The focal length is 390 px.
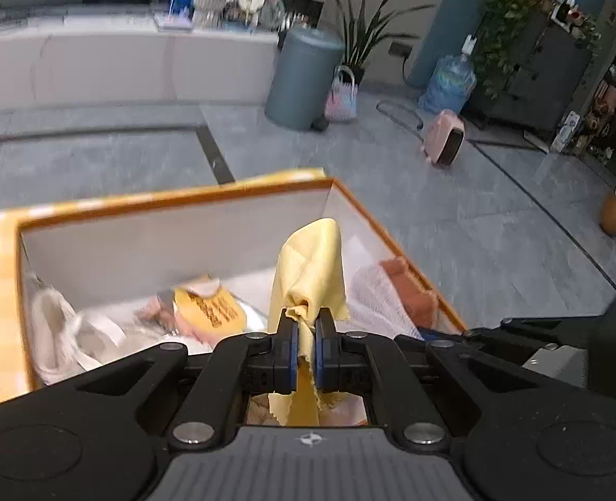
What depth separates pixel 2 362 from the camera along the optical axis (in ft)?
0.784

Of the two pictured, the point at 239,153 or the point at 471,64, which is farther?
the point at 471,64

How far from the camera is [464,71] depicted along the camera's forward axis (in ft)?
6.583

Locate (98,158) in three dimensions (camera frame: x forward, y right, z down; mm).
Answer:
(1092, -668, -285)

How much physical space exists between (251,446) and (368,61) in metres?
2.250

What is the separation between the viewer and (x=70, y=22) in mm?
1107

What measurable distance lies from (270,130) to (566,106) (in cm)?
265.2

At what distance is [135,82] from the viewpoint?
1320 mm

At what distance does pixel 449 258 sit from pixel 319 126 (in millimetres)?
793

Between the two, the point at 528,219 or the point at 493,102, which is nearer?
the point at 528,219

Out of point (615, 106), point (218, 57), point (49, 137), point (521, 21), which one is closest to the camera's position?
point (49, 137)

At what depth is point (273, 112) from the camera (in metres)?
1.559

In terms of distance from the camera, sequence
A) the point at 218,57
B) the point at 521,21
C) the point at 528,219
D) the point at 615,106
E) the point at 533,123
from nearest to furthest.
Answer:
1. the point at 218,57
2. the point at 528,219
3. the point at 521,21
4. the point at 533,123
5. the point at 615,106

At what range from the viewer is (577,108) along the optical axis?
9.696 ft

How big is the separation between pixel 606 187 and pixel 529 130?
87.7cm

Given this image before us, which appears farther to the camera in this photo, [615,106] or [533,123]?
[615,106]

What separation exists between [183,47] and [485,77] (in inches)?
74.05

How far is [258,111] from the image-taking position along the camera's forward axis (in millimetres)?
1590

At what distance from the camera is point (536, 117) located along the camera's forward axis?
2.519 m

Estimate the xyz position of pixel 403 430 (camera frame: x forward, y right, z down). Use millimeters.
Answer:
(61, 16, 31)

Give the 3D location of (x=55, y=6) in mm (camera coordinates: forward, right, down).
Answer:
(1123, -1050, -981)

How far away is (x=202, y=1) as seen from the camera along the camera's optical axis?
1305 mm

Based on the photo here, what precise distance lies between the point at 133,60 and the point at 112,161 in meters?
0.462
